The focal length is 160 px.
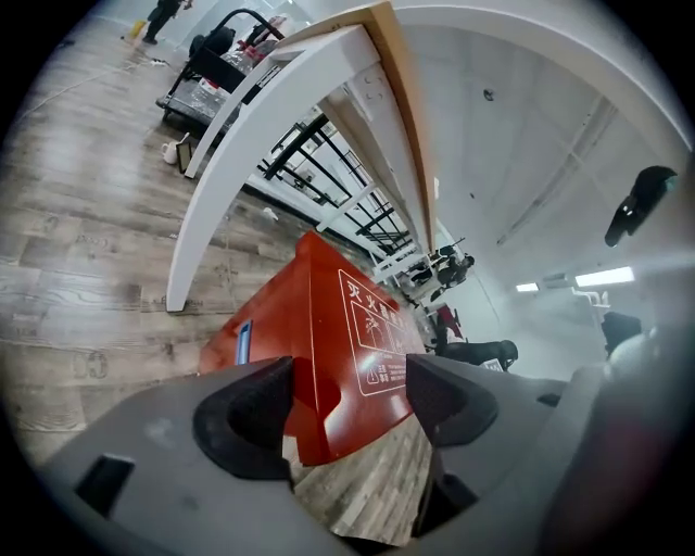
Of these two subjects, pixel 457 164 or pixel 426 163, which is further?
pixel 457 164

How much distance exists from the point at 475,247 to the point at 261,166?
6.013m

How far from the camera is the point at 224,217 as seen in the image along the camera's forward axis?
686 mm

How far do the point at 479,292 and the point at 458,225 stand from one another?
234.7cm

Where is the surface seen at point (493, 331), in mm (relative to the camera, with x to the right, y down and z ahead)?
(4651, 1814, 4211)

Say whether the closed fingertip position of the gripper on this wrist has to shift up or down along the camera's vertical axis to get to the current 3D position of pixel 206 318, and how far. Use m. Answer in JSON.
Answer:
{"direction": "down", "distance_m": 0.091}

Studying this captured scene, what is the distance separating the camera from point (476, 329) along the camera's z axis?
177.45 inches

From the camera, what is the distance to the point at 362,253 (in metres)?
2.349

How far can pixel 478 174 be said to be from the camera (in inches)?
137.75

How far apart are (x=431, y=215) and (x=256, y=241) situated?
842 millimetres

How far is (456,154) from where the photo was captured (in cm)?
375.1

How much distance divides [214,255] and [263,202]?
62.2 centimetres

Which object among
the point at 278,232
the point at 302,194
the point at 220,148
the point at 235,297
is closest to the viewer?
the point at 220,148

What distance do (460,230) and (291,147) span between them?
5.687 m

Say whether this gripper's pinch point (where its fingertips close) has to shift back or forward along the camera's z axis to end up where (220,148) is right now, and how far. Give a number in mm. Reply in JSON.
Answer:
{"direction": "forward", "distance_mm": 30}

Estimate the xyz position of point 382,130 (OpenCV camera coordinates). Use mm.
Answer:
(48, -221, 198)

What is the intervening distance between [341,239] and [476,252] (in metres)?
5.052

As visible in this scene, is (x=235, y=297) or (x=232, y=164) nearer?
(x=232, y=164)

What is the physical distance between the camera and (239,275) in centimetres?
63.6

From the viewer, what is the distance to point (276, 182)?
1.094 meters

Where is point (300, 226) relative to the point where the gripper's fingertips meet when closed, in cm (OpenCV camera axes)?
(-42.7, -46.7, 117.9)

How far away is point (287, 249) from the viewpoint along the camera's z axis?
1.008 meters

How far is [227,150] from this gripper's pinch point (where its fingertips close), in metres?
0.255

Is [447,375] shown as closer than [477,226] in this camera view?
Yes

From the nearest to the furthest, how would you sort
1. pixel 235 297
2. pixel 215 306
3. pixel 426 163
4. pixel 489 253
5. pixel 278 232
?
pixel 426 163 → pixel 215 306 → pixel 235 297 → pixel 278 232 → pixel 489 253

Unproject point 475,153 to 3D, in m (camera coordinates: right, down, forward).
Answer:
(3.237, -3.212, 3.060)

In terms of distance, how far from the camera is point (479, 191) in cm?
393.4
